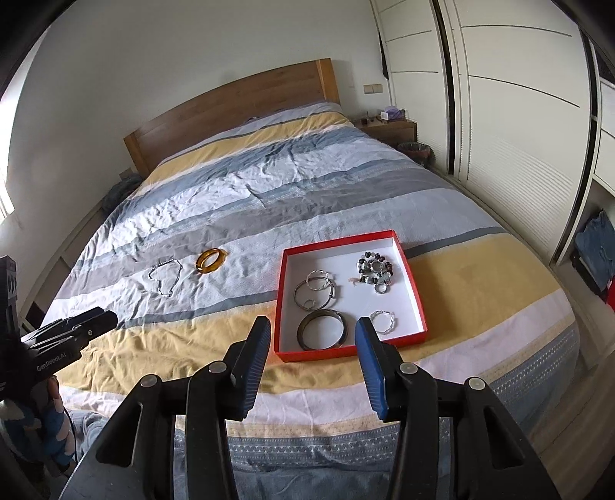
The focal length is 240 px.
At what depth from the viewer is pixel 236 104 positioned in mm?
1480

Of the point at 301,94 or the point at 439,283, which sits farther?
the point at 301,94

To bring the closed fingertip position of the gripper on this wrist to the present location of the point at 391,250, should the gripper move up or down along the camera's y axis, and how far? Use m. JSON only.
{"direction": "up", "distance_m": 0.058}

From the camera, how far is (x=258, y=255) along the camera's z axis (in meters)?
0.493

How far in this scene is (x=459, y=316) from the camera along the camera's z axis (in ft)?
0.954

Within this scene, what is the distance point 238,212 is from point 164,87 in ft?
5.630

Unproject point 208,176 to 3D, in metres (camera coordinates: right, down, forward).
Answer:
(-0.520, -0.428, 1.049)

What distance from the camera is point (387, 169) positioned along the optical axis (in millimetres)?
676

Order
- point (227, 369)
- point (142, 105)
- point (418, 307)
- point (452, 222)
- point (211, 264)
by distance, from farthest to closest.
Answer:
point (142, 105)
point (211, 264)
point (452, 222)
point (418, 307)
point (227, 369)

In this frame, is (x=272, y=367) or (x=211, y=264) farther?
(x=211, y=264)

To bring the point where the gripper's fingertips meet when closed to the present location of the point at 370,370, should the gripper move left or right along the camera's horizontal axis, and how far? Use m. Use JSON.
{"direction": "right", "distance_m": 0.021}

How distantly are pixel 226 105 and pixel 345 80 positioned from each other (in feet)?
3.226

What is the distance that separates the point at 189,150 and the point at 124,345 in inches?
57.84

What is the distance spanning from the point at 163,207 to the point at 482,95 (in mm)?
1668

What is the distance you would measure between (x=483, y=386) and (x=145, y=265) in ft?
2.514

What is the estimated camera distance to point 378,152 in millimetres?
798

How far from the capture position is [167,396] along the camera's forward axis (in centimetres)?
6.0

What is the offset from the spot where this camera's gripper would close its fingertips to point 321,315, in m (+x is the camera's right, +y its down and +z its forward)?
(0.012, 0.045, 0.232)

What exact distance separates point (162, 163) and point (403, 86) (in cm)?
193.3

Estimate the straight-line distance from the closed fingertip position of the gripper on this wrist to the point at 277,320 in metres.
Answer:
0.221

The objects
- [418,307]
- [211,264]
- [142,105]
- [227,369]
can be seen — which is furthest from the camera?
[142,105]

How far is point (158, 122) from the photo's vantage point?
1.403 m

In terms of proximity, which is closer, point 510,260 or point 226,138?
point 510,260

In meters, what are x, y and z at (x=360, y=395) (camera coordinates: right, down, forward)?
(0.058, 0.162, 0.252)

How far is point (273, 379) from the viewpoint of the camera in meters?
0.297

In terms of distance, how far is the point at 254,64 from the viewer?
131.5cm

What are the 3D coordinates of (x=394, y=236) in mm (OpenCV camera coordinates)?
(143, -45, 399)
